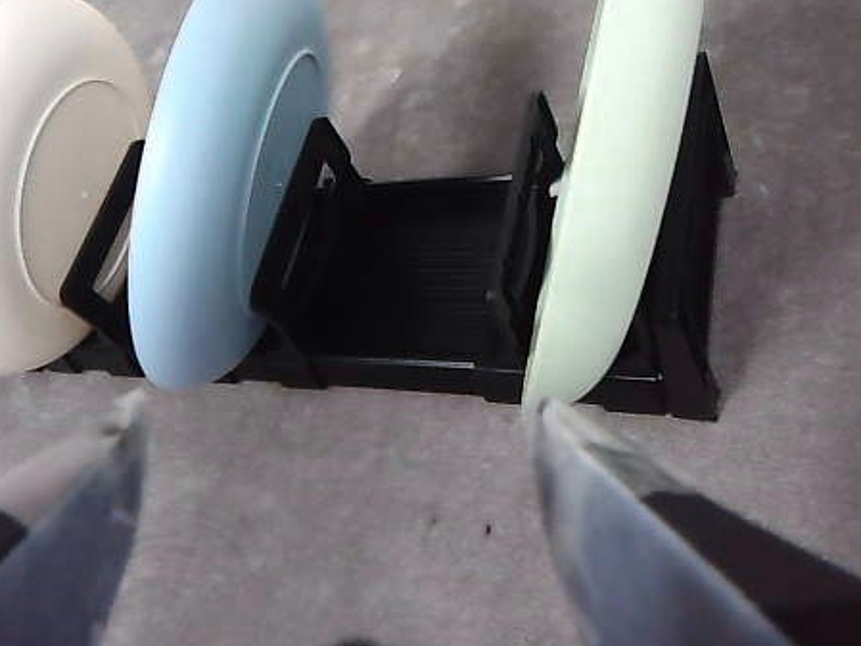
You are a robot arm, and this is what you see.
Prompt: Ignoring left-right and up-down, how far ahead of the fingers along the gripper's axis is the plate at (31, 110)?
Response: 10.8 in

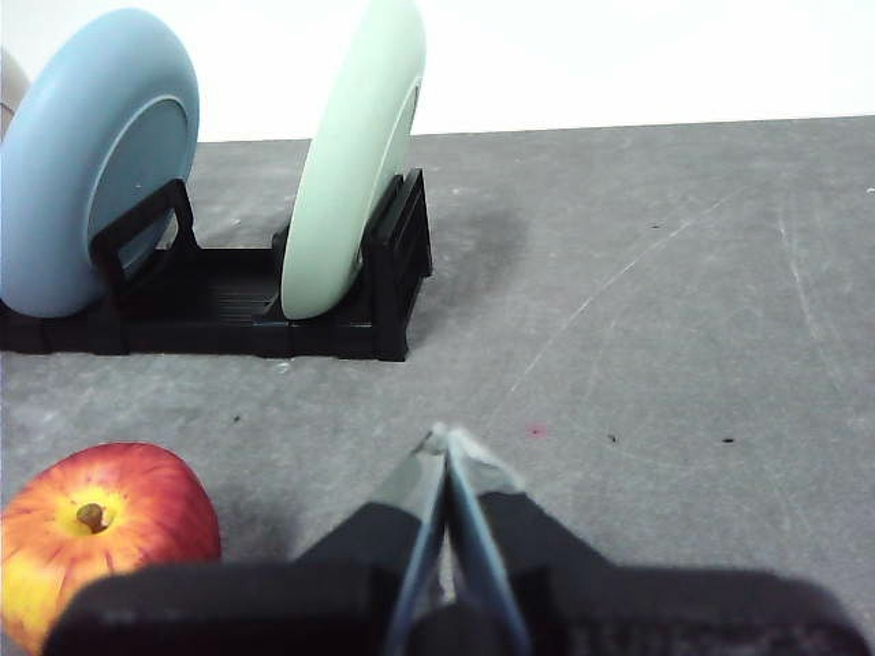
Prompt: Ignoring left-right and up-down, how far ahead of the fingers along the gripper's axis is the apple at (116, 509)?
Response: 2.1 in

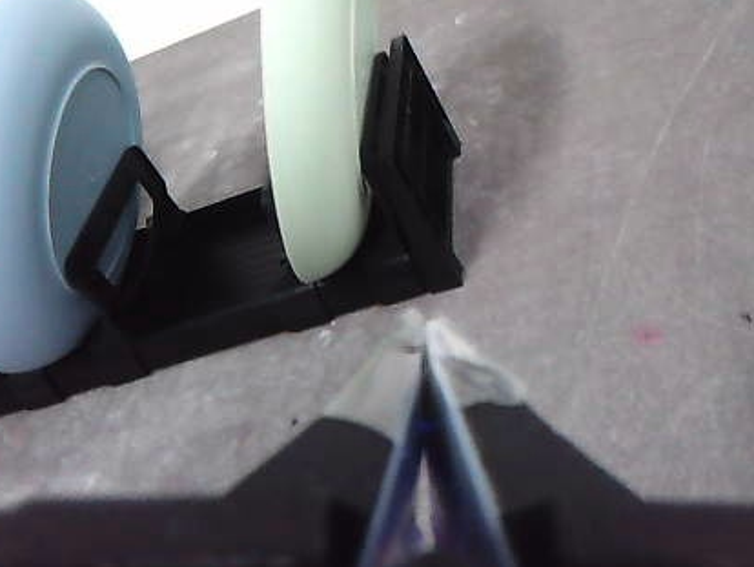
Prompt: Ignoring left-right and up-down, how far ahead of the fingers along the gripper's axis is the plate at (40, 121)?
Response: 9.2 in

